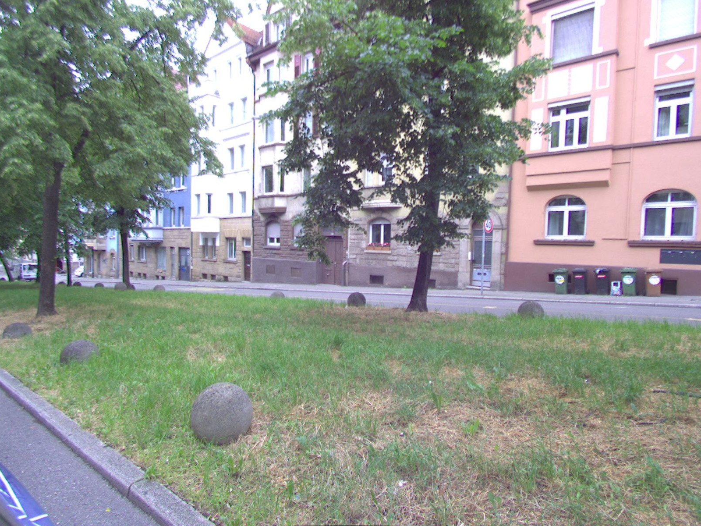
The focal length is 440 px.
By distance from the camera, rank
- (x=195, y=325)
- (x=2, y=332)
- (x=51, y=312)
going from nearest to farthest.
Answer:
1. (x=195, y=325)
2. (x=2, y=332)
3. (x=51, y=312)

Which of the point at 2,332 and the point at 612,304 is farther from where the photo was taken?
the point at 612,304

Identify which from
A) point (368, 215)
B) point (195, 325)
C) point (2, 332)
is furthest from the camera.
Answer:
point (368, 215)

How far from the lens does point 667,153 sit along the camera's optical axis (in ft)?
47.3

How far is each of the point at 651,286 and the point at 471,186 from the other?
10396mm

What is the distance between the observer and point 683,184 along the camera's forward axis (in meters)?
14.1

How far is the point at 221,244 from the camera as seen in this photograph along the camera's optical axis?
108 ft

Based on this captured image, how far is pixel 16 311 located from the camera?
13.1 m

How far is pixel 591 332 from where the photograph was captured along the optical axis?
244 inches

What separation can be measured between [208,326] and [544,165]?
46.4 feet

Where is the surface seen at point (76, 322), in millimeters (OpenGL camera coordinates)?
(-6017, -1278, -9584)

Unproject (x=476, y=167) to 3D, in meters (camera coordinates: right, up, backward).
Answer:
(2.12, 1.56, -7.37)

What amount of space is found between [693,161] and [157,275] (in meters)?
39.0

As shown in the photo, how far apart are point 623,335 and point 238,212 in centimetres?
2809

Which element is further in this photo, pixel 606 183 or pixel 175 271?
pixel 175 271

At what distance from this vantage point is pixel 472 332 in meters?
6.58

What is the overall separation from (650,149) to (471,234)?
431 inches

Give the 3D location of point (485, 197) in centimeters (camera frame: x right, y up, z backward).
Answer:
(225, 106, -729)

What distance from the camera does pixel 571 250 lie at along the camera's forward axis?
16425 mm

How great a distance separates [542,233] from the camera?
17.1 m

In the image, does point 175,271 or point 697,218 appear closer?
point 697,218

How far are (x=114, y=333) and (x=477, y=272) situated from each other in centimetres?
1517

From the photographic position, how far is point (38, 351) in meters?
6.85
